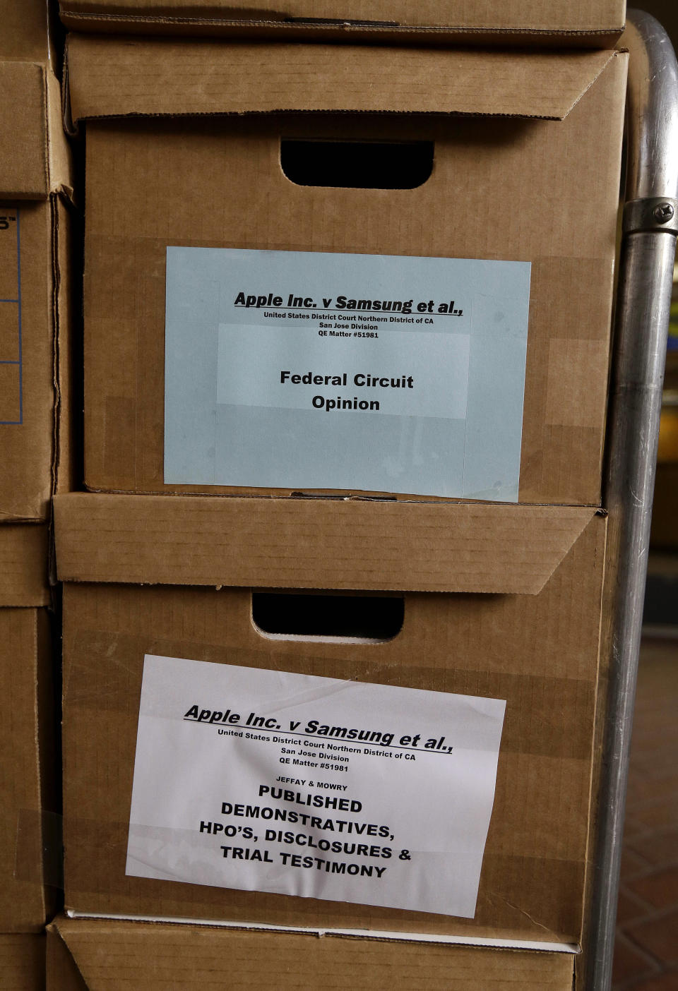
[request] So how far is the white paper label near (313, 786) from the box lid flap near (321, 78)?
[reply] 41.9 centimetres.
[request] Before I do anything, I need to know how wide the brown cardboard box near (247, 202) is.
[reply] 31.2 centimetres.
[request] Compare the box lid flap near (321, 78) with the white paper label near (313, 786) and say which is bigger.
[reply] The box lid flap.
